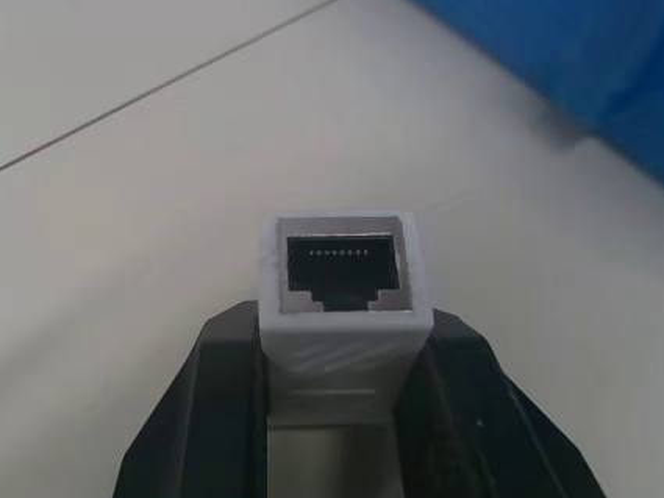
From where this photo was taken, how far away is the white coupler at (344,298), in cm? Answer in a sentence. The estimated depth of the white coupler at (344,298) from the camera is 7.9 cm.
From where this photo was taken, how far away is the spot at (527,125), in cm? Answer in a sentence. The estimated depth of the spot at (527,125) from the camera is 14.4 cm.
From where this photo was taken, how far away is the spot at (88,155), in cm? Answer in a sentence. The estimated depth of the spot at (88,155) from the camera is 13.6 cm.
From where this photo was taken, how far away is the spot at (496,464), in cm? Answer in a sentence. The estimated depth of the spot at (496,464) from the camera is 6.2 cm.
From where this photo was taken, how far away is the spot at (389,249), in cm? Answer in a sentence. The estimated depth of the spot at (389,249) from the camera is 8.1 cm.
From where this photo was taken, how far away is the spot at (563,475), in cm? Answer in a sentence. The estimated depth of the spot at (563,475) from the camera is 6.3 cm.
